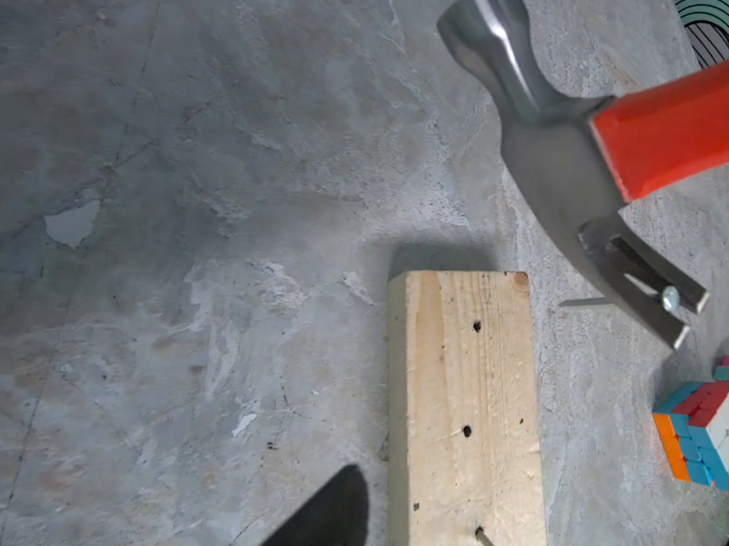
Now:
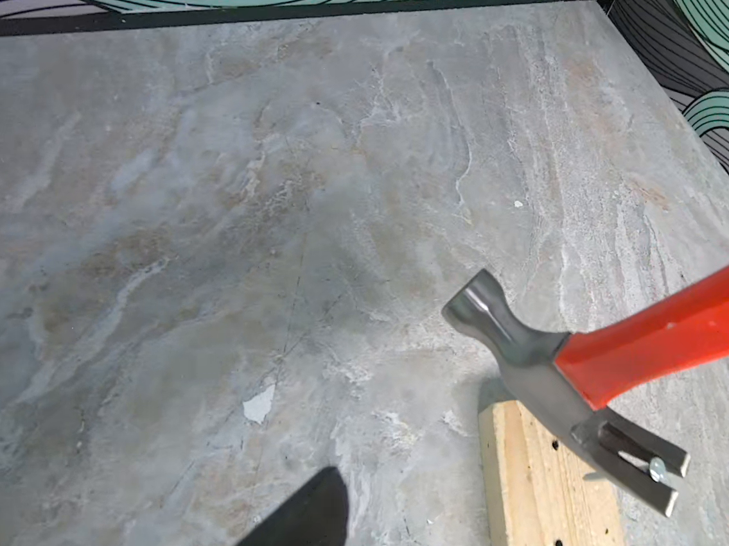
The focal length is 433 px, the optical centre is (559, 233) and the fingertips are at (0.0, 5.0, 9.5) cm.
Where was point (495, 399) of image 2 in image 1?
[411, 267]
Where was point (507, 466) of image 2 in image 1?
[417, 343]
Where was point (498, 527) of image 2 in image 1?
[399, 407]
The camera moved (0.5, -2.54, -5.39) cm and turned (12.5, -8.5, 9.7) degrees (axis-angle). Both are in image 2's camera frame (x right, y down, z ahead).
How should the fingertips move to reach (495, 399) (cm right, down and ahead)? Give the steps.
Match in image 1: (411, 267)
Lens distortion: small, but non-square pixels can throw off triangulation
Depth ≈ 32.8 cm
Right of the camera ≈ -4.8 cm
Down from the camera ≈ 11.8 cm
Offset = (right, down, depth) - fingertips = (-4.8, 11.8, 32.8) - (0.0, 5.0, 9.5) = (-4.8, 6.8, 23.3) cm
If I closed now, would that point be between the fingertips? no
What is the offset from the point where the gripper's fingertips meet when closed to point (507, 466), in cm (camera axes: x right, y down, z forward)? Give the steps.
Match in image 1: (417, 343)
Lens distortion: small
With the camera's turn undone = (417, 343) rotated by (-12.5, 8.5, -9.7) degrees = (506, 464)
Parallax in y = 464 - 466 = -2 px, too small to triangulate
Depth ≈ 27.2 cm
Right of the camera ≈ -3.2 cm
Down from the camera ≈ 13.7 cm
Offset = (right, down, depth) - fingertips = (-3.2, 13.7, 27.2) - (0.0, 5.0, 9.5) = (-3.2, 8.7, 17.7) cm
If I closed now, would that point be between the fingertips? no
